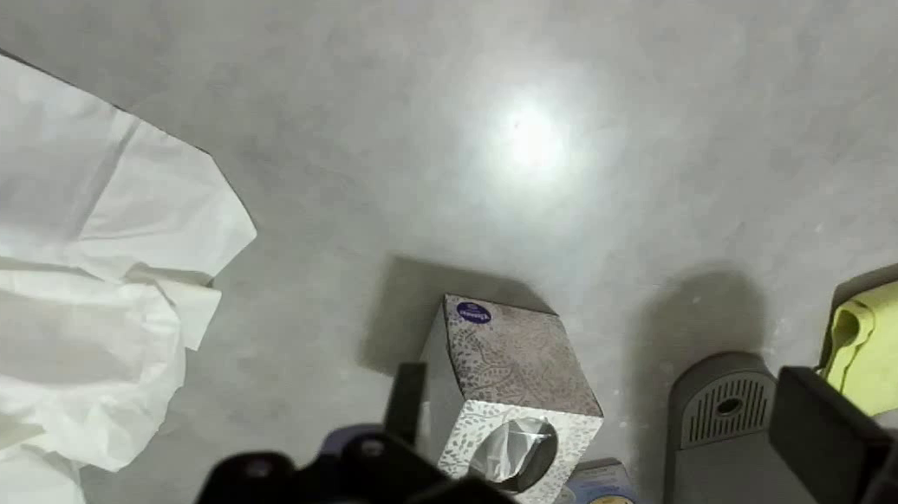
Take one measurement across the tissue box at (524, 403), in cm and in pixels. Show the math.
Physical size ≈ 14.3 cm
Edges: (428, 367), (596, 431)
Size in pixels = sqrt((596 - 428)^2 + (431 - 367)^2) = 180 px
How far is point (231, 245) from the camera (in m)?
0.482
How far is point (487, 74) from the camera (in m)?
0.436
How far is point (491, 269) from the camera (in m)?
0.536
